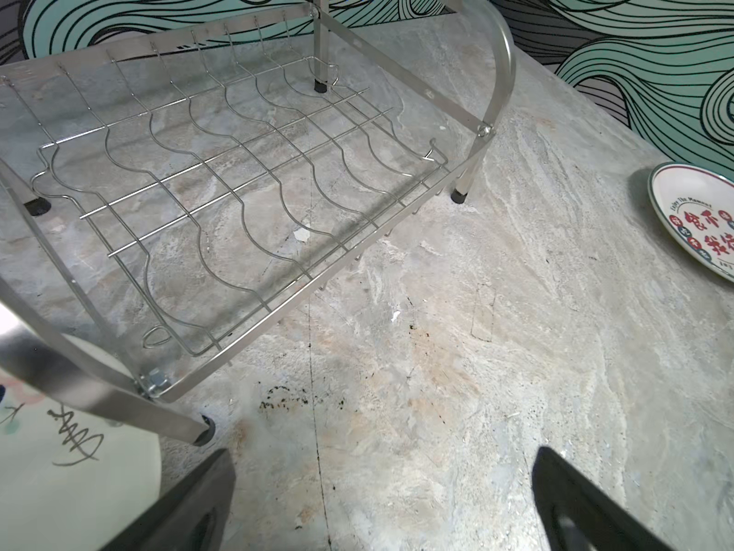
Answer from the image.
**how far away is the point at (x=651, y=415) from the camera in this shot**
The camera is 0.244 metres from the point at (x=651, y=415).

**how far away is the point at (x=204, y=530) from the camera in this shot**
The camera is 0.081 metres from the point at (x=204, y=530).

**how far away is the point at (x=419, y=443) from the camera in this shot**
The camera is 0.213 metres from the point at (x=419, y=443).

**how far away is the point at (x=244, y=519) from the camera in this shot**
The camera is 0.181 metres from the point at (x=244, y=519).

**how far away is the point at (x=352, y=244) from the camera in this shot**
The camera is 0.291 metres from the point at (x=352, y=244).

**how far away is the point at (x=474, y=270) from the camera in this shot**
The camera is 0.296 metres from the point at (x=474, y=270).

